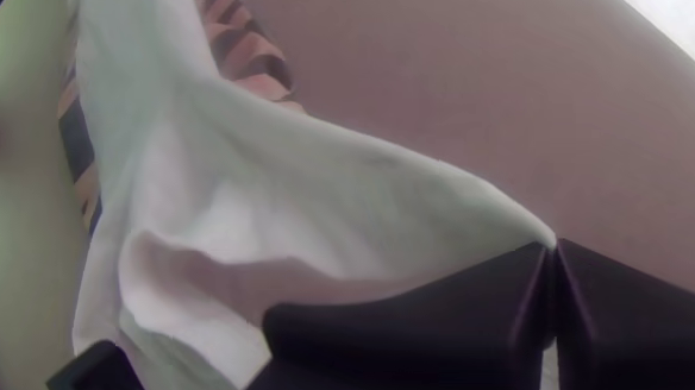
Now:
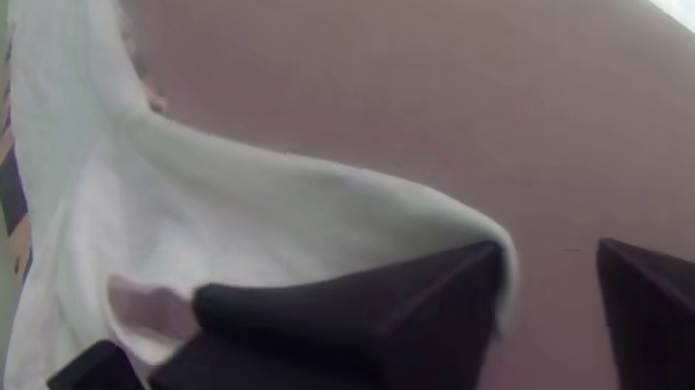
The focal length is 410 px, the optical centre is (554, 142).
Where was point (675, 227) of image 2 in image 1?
[673, 191]
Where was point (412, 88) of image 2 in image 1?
[499, 77]
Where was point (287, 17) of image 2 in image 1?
[398, 12]
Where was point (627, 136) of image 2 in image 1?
[644, 126]
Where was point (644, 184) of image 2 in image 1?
[653, 160]
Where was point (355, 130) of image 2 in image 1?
[457, 100]
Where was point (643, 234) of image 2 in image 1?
[651, 192]
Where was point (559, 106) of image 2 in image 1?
[599, 101]
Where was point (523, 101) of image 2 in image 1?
[575, 95]
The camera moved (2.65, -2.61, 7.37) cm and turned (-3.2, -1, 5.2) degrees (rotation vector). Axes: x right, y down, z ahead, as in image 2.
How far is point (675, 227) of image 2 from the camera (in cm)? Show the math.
Match in image 1: (673, 191)
Lens distortion: small
Without the rotation = (673, 191) rotated by (3.2, 1, -5.2) degrees = (683, 157)
Shift in y = 157 - 227 = -70 px
Pixels from centre = 157 - 142 = 15 px
Depth = (focal length * move down - pixels from centre * move ahead) / shift = (410 * (-2.61) - 15 * 7.37) / (-70) = (-1070.1 - 110.55) / (-70) = -1180.65 / (-70) = 16.9 cm
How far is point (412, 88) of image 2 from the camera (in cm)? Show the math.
Match in image 1: (499, 77)
Lens distortion: too large to triangulate
Depth by eye ~ 16.1 cm
